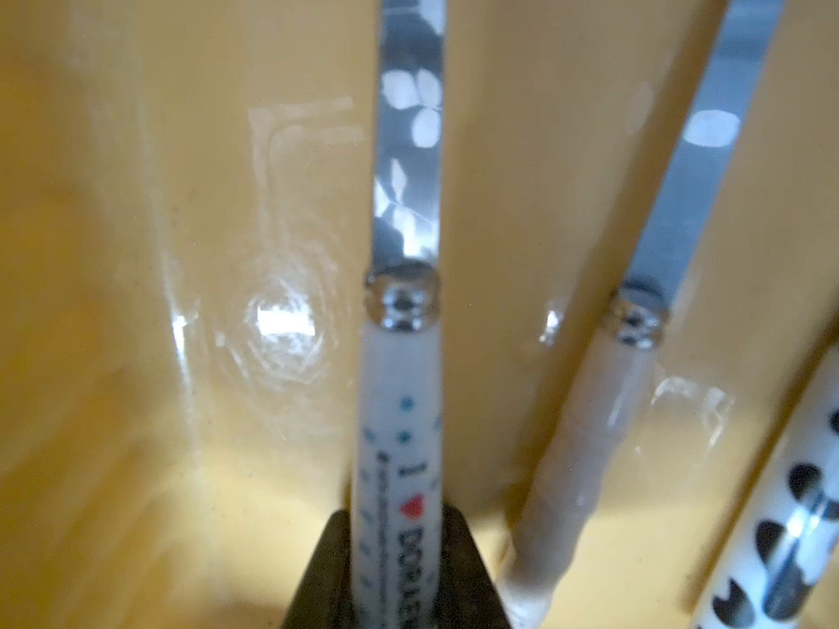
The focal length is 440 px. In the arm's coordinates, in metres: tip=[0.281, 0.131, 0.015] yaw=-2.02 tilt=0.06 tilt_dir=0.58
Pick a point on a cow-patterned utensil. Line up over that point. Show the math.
Cow-patterned utensil: at (775, 558)
Going straight down, the gripper lands at: (391, 519)
Gap right in the picture: about 0.070 m
Gap up in the picture: about 0.008 m (as if seen from straight overhead; perspective puts the point's pixel below the landing spot)
Picture right, in the arm's axes = (cos(yaw), sin(yaw)) = (cos(-2.02), sin(-2.02)) = (-0.434, -0.901)
Picture up, in the arm's axes = (-sin(yaw), cos(yaw)) = (0.901, -0.434)
Move = gap right * picture right + gap up * picture up = 0.070 * (-0.434, -0.901) + 0.008 * (0.901, -0.434) = (-0.023, -0.067) m
Target = tip + move = (0.281, 0.131) + (-0.023, -0.067) = (0.258, 0.064) m
Length of the move = sqrt((-0.023)^2 + (-0.067)^2) = 0.071 m
Lined up already (within 0.02 m)? 0.071 >= 0.02, so no
